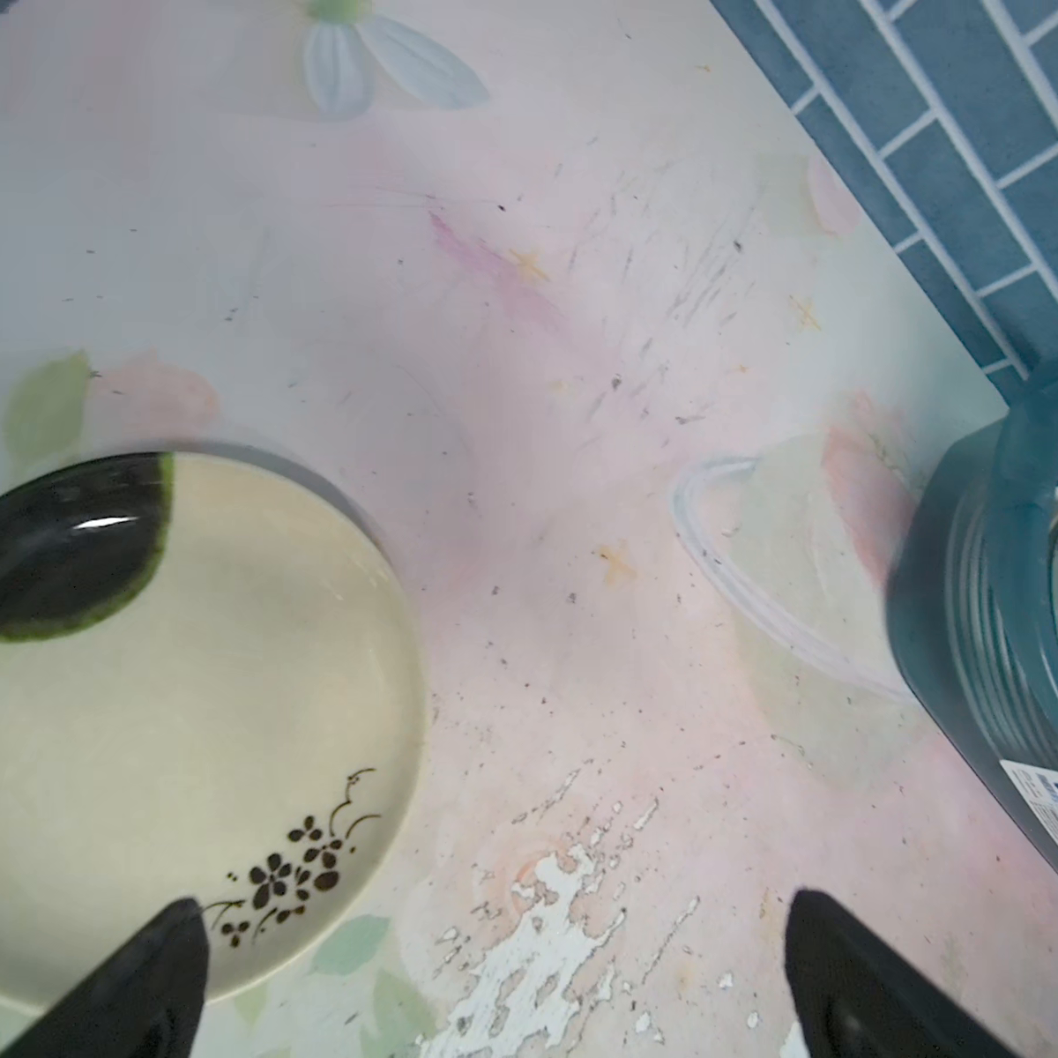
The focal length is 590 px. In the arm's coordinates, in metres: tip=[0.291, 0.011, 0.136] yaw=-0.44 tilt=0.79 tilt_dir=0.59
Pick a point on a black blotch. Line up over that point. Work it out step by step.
Black blotch: at (50, 556)
Where the gripper would land: (331, 788)
Offset right in the picture ≈ -0.087 m
Offset up in the picture ≈ 0.068 m
Picture right, in the arm's axes = (cos(yaw), sin(yaw)) = (cos(-0.44), sin(-0.44)) = (0.905, -0.426)
Picture up, in the arm's axes = (-sin(yaw), cos(yaw)) = (0.426, 0.905)
Move = offset right × picture right + offset up × picture up = -0.087 × (0.905, -0.426) + 0.068 × (0.426, 0.905) = (-0.050, 0.099) m
Target = tip + move = (0.291, 0.011) + (-0.050, 0.099) = (0.241, 0.110) m
Length of the move = √((-0.050)² + 0.099²) = 0.111 m
Lined up before the move (within 0.02 m)? 0.111 ≥ 0.02, so no
